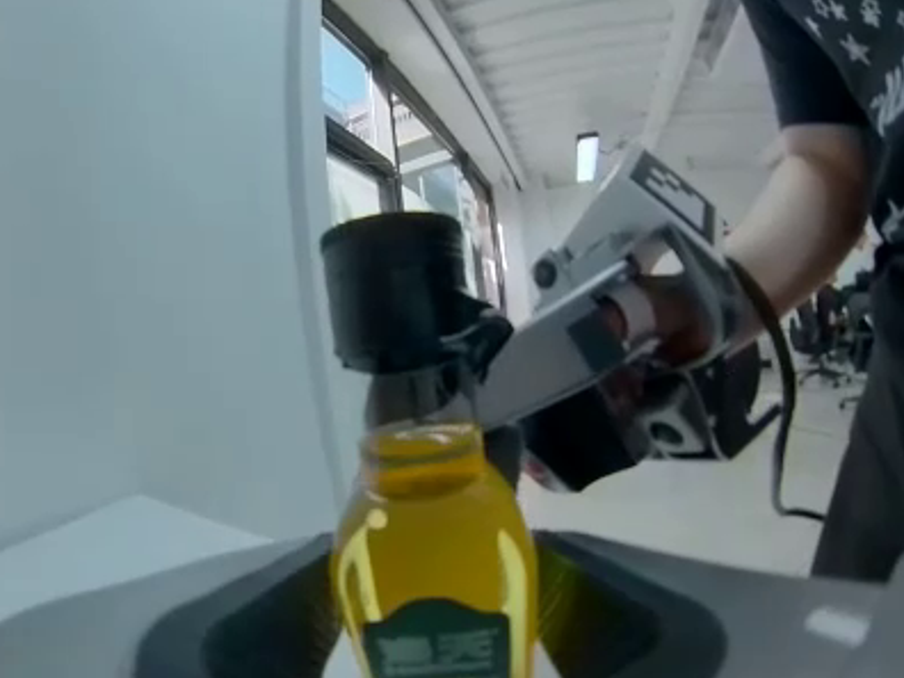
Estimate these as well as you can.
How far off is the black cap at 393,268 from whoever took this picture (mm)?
About 77 mm
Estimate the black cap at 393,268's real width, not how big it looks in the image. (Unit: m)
About 0.034 m
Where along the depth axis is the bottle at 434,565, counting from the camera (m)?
About 0.080 m
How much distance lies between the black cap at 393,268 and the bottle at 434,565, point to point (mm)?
About 74 mm
